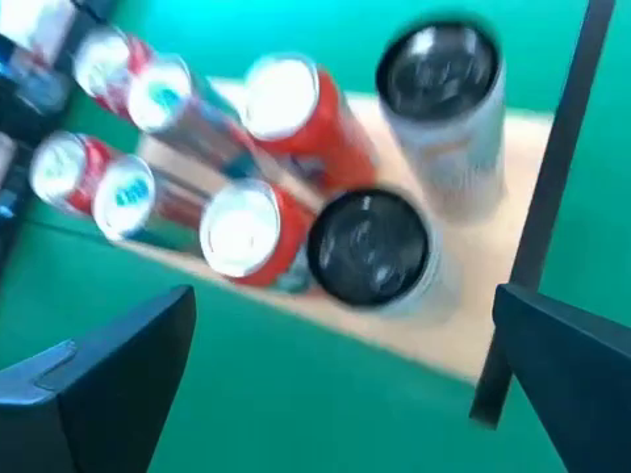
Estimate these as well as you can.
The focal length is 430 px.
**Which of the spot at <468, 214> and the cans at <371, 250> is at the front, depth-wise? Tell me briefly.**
The cans at <371, 250>, it seems.

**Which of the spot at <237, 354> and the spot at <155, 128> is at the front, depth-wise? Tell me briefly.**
The spot at <155, 128>, it seems.

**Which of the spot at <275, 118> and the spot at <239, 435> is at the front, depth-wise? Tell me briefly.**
The spot at <275, 118>, it seems.

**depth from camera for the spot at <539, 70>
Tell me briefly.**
Roughly 37.0 centimetres.

